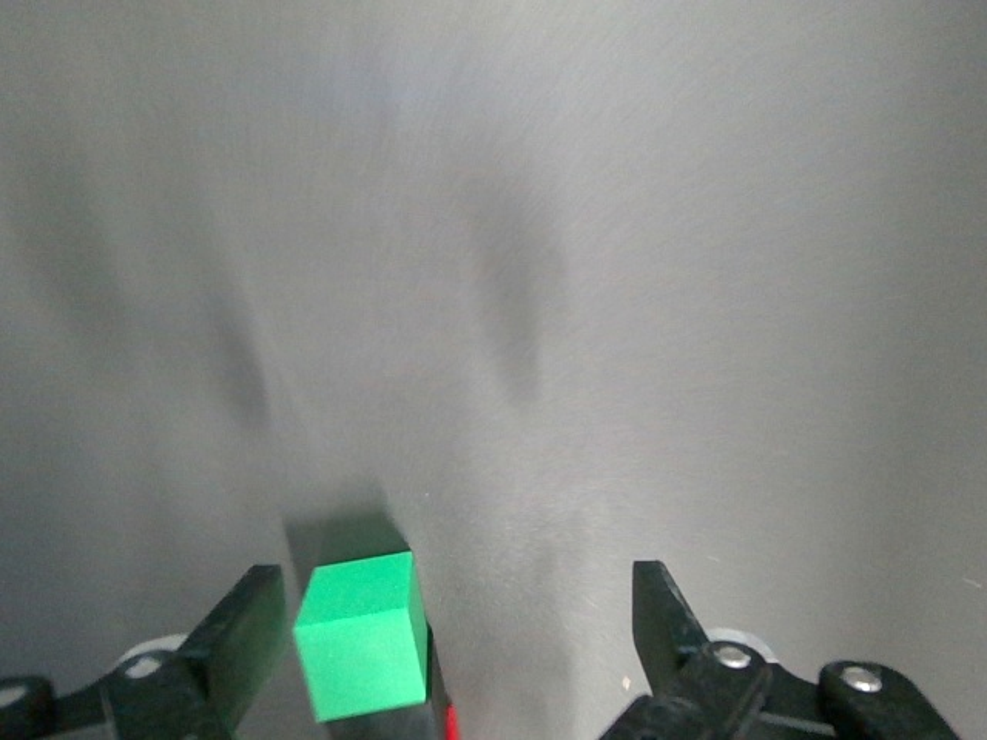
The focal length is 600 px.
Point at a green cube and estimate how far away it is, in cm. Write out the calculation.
Pixel: (361, 631)
Edges: (348, 563), (375, 711)
Size in pixels = √((375 - 348)² + (711 - 563)²) = 150 px
Actual size ≈ 4.9 cm
Distance from the camera = focal length × actual size / size in pixels = 600 × 4.9 / 150 = 19.6 cm
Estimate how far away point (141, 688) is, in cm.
9.9
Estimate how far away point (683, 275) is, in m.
0.21
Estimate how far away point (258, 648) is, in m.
0.14
